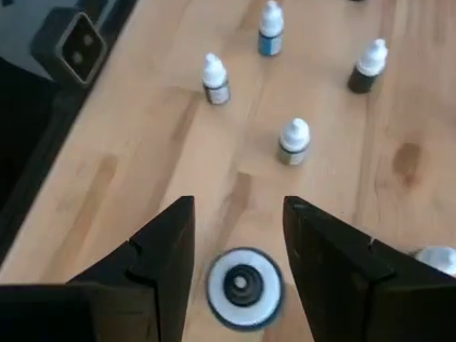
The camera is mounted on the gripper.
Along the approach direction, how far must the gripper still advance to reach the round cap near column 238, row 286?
~0.078 m.
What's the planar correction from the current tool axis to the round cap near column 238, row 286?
0.008 m right; 0.099 m down.
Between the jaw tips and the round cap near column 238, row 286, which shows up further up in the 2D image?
The jaw tips.
